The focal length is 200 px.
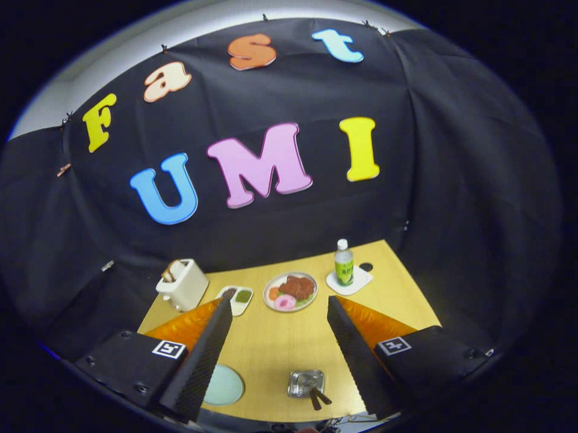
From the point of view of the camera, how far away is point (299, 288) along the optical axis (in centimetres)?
66.8

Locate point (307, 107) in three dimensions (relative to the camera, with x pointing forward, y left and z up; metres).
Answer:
(0.659, -0.079, 0.490)

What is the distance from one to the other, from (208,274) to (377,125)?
3.836 ft

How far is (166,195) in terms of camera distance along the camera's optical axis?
2.517ft

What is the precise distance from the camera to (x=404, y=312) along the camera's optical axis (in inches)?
17.36

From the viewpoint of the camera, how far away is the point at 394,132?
2.338 feet

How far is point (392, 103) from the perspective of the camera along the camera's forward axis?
25.52 inches

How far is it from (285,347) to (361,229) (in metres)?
0.695

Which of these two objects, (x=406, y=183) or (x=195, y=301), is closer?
(x=195, y=301)

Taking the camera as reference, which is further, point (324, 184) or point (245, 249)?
point (245, 249)

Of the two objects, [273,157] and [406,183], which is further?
[406,183]

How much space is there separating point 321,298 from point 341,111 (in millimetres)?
821

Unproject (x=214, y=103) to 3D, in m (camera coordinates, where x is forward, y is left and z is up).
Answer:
(0.622, 0.287, 0.521)

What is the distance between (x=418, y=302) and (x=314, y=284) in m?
0.388

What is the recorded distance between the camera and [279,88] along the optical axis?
615mm

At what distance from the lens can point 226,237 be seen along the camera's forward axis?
2.897 feet

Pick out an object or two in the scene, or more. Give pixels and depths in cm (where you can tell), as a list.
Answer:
- toaster [181,284]: 65.8 cm
- wooden table [276,349]: 45.6 cm
- wire cutlery holder [306,382]
- bottle [344,263]: 57.4 cm
- pale plate [223,386]

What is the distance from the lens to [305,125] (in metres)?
0.693
